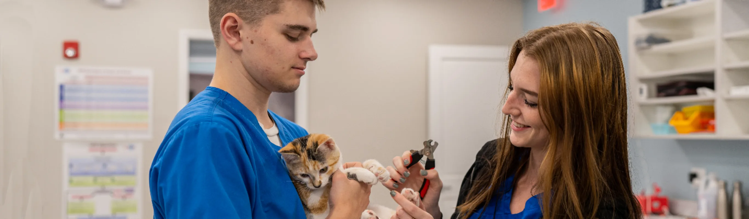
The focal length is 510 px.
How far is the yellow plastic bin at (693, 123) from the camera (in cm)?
284.6
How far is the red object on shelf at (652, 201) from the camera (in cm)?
322.9
